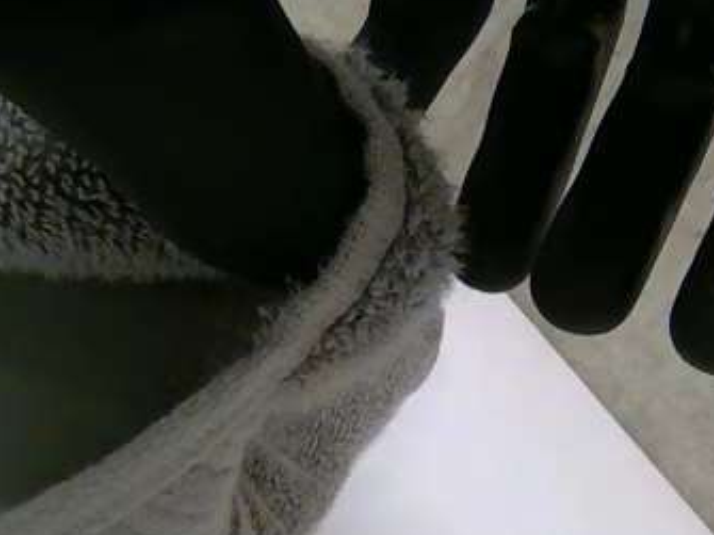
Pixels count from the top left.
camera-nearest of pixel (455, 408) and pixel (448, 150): pixel (455, 408)
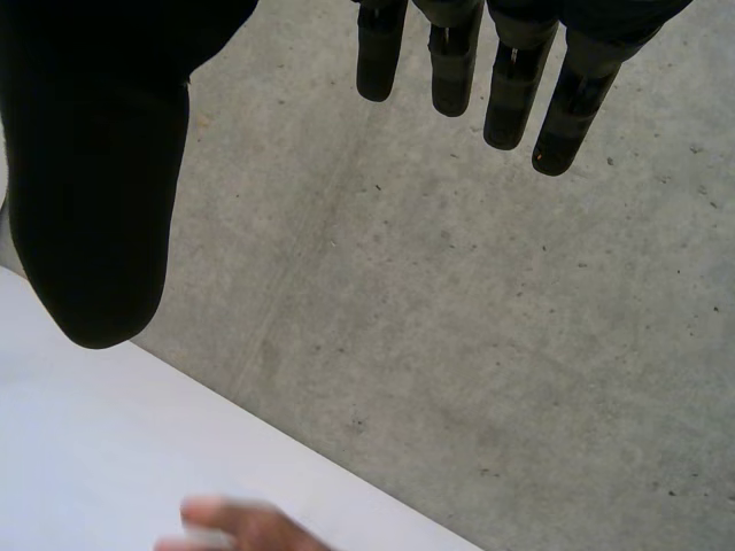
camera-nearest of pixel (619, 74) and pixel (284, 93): pixel (619, 74)
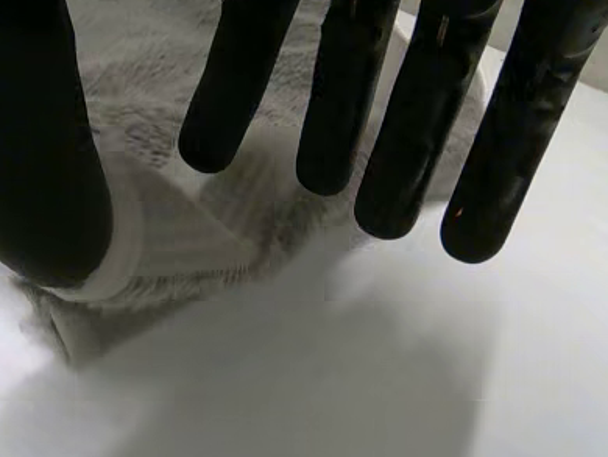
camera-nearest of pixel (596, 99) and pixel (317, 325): pixel (317, 325)
